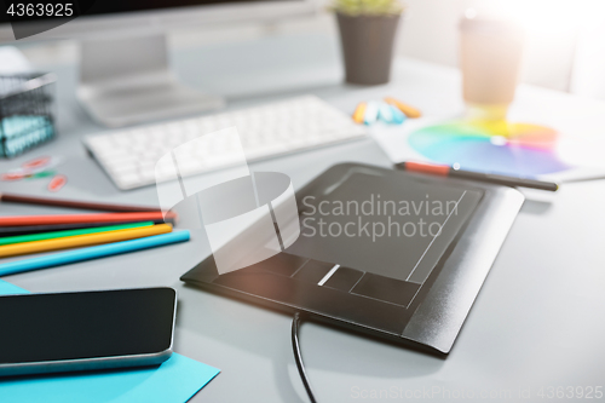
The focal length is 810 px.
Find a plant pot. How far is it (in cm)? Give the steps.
Pixel: (368, 47)
Opposite edges: (367, 16), (368, 84)
Apparent size = √((368 − 367)² + (84 − 16)²) = 68 px
Actual size ≈ 7.9 cm
Distance = focal length × actual size / apparent size = 810 × 7.9 / 68 = 94.1 cm
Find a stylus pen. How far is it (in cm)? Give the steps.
Pixel: (476, 176)
Opposite edges: (396, 163), (558, 188)
Apparent size = √((558 − 396)² + (188 − 163)²) = 164 px
Actual size ≈ 13.8 cm
Distance = focal length × actual size / apparent size = 810 × 13.8 / 164 = 68.2 cm
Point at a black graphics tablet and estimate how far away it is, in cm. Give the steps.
Pixel: (380, 253)
Opposite edges: (186, 282), (508, 229)
Apparent size = √((508 − 186)² + (282 − 229)²) = 326 px
Actual size ≈ 23.0 cm
Distance = focal length × actual size / apparent size = 810 × 23.0 / 326 = 57.1 cm
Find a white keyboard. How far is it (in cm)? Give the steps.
Pixel: (249, 125)
Opposite edges: (94, 156), (358, 125)
Apparent size = √((358 − 94)² + (156 − 125)²) = 266 px
Actual size ≈ 25.1 cm
Distance = focal length × actual size / apparent size = 810 × 25.1 / 266 = 76.4 cm
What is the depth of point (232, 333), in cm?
52.4
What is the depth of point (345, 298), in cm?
53.4
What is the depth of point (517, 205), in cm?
63.7
